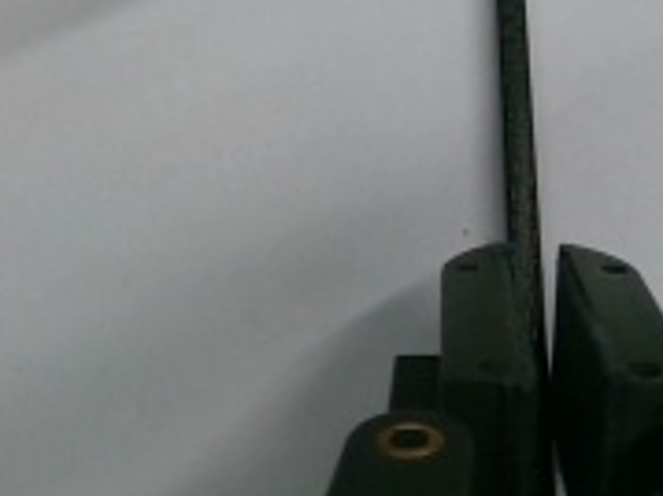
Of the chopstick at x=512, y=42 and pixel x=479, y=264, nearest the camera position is pixel x=479, y=264.
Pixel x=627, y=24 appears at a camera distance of 14.0 cm.
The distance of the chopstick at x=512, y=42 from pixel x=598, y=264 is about 5.9 cm.
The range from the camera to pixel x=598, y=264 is 9.2 cm.
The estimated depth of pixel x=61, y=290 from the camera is 12.5 cm.
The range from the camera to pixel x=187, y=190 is 13.1 cm.
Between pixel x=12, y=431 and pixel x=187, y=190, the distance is 4.2 cm.
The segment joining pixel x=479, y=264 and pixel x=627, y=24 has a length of 7.1 cm.
